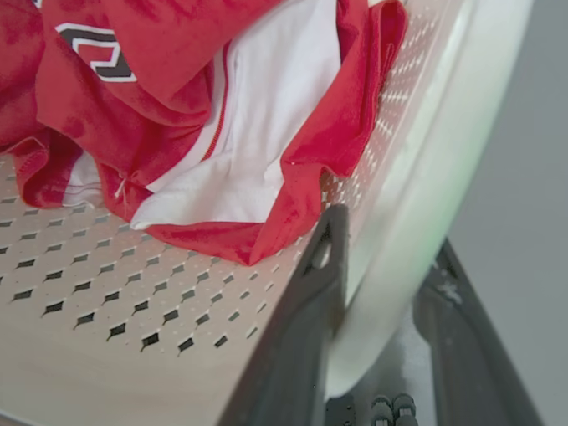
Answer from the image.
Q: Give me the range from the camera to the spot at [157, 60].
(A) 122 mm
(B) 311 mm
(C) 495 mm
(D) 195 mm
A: D
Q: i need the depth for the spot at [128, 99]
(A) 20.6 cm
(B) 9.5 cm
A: A
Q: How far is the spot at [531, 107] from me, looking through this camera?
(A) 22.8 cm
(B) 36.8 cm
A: B
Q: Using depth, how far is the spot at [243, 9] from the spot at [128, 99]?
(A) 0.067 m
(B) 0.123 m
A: A
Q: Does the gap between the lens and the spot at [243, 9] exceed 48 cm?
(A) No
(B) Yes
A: A
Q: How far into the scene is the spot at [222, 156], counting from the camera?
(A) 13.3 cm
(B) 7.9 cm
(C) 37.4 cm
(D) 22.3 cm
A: D
